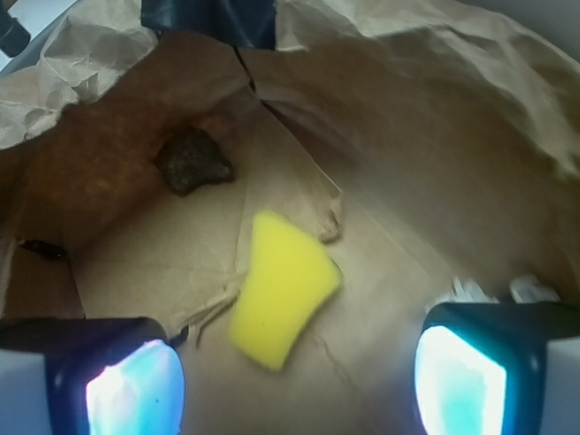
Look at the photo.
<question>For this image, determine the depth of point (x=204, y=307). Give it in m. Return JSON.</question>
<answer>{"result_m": 0.151}</answer>
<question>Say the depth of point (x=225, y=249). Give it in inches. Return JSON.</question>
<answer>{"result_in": 6.5}</answer>
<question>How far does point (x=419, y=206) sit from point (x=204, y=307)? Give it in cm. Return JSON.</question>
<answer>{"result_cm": 11.6}</answer>
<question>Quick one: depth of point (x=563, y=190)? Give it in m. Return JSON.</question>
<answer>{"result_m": 0.089}</answer>
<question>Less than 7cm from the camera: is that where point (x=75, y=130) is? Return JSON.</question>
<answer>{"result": false}</answer>
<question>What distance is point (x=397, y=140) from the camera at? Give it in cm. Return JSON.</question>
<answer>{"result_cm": 14.9}</answer>
